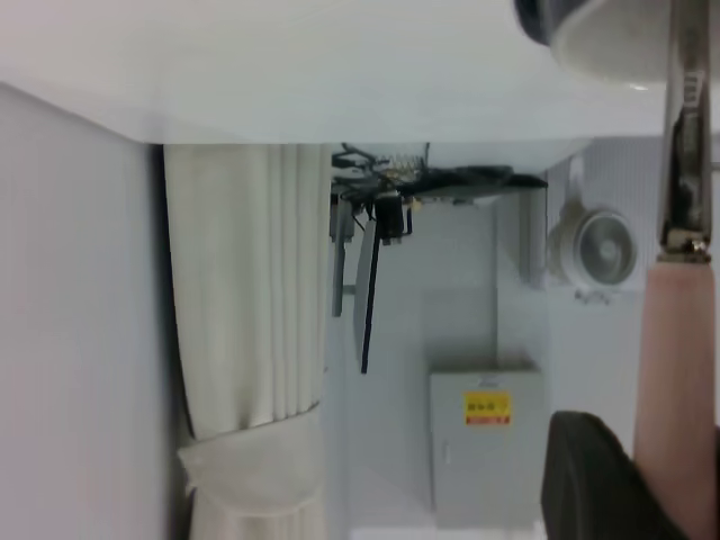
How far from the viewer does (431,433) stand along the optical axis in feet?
9.25

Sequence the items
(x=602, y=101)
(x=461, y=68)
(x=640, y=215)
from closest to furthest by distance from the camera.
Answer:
1. (x=461, y=68)
2. (x=602, y=101)
3. (x=640, y=215)

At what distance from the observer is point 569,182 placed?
7.455 ft

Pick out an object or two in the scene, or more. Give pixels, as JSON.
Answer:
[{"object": "pink spoon", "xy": [674, 361]}, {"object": "cup", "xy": [609, 41]}]

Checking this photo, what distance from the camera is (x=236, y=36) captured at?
0.38m

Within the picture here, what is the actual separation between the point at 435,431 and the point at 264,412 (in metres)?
2.14

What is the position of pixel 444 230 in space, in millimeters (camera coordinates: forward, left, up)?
(2777, -365, 187)

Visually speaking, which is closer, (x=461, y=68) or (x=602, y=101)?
(x=461, y=68)

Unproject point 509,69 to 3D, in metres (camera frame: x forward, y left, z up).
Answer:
(0.445, -0.099, 0.134)

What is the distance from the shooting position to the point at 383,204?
1.98 metres

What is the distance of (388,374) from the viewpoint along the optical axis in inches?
111.98

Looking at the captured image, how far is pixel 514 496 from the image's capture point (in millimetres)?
2786

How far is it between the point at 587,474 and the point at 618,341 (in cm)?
285.2

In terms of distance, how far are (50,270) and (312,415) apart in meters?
0.38

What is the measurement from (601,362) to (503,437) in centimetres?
49.2

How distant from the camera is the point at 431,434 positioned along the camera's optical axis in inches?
111.07

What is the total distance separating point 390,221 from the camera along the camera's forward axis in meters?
2.02

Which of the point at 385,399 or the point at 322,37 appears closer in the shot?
the point at 322,37
